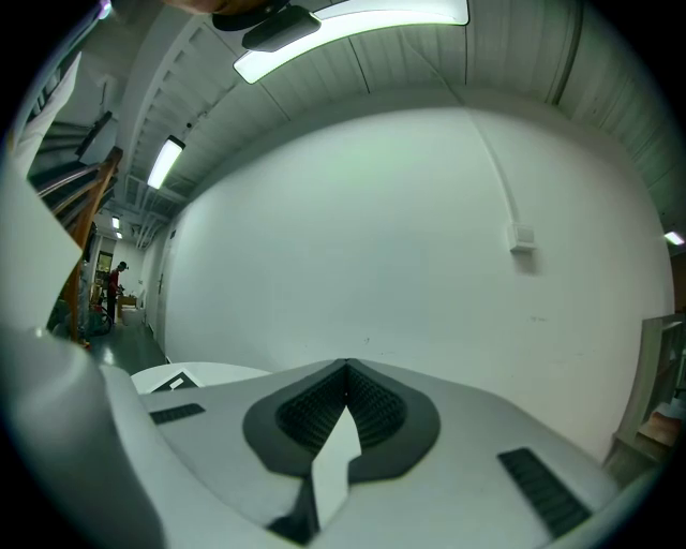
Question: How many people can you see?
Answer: One person.

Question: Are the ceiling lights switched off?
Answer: No, they are lit.

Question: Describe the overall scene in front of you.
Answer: A large, mostly bare white wall fills the middle of the view, under a pale ceiling with bright light fixtures. On the left, a corridor-like space stretches back past stored items to someone standing in the background, and shelving is partly visible on the right. A pale surface with a dark angular piece in its middle takes up the bottom of the view.

Question: Would you say the white wall at (374, 213) or the spot at pixel (449, 371) is farther from the camera? Use a full sentence.
Answer: From the camera's viewpoint, the farther of the white wall at (374, 213) and the spot at pixel (449, 371) is the white wall at (374, 213).

